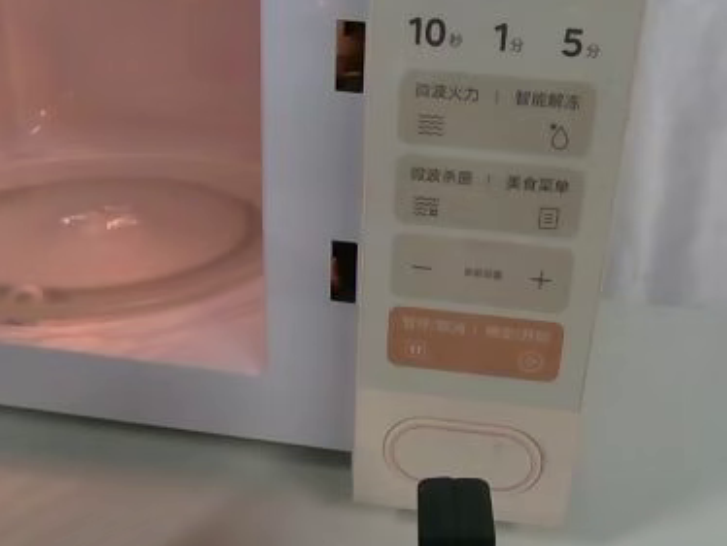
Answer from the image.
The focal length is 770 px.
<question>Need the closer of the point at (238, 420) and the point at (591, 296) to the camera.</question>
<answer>the point at (591, 296)</answer>
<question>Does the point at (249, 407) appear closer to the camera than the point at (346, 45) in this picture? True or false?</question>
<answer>false</answer>
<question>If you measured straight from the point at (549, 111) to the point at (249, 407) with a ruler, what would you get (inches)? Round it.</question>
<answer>roughly 6 in</answer>
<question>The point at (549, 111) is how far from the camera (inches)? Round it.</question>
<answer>roughly 9 in</answer>
